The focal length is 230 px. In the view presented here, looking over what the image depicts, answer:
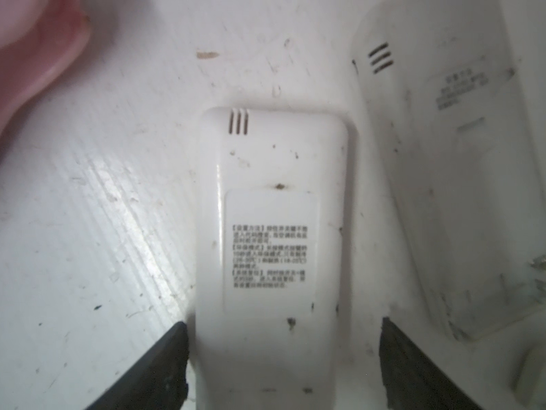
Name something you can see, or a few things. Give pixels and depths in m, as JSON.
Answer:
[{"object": "table", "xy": [66, 248], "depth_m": 0.093}, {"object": "white remote", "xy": [268, 231], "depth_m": 0.080}]

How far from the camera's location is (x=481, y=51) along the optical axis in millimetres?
78

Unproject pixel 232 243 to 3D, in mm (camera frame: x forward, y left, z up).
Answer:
(79, 13, -12)

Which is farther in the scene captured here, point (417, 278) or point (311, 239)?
point (417, 278)

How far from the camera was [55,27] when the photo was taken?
70 mm

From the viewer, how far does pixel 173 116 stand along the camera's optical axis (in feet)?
0.293

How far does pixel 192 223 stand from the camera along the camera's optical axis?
95mm

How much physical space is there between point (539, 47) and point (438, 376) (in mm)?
135

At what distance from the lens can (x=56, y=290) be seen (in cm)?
9.5

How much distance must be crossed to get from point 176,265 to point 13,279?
5.9 cm

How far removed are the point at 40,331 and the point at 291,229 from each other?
106 mm

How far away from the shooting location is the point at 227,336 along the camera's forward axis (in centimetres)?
8.3

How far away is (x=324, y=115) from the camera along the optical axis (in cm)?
8.0

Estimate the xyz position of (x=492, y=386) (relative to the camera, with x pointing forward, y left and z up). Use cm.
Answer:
(10.8, -10.8, -8.4)

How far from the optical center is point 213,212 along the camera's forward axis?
79 mm

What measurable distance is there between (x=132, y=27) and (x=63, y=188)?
0.200ft

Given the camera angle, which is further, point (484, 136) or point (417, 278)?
point (417, 278)

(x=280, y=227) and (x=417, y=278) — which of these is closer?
(x=280, y=227)
